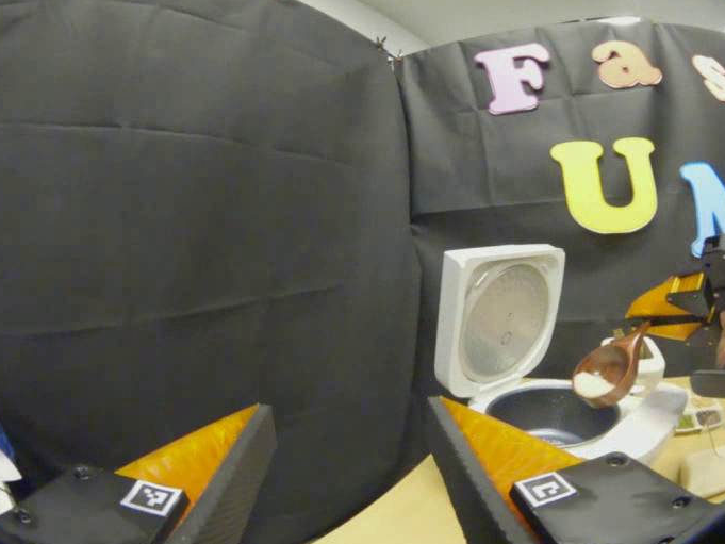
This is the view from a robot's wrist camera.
What's the length of the vector from pixel (230, 208) to pixel (371, 483)? In centimetres, please.
=> about 118.8 centimeters
Seen from the camera, which is farther off, pixel (541, 35) or pixel (161, 410)?
=> pixel (541, 35)
Could you tell me how far apart pixel (560, 349) and pixel (541, 35) really are? In centimetres, please.
=> about 137.5 centimeters
Does pixel (560, 349) fall at a range of less than 180 centimeters from the camera? True or false?
=> true
Quick one: pixel (371, 483) nearer the lens than pixel (208, 196)? True or false?
=> false
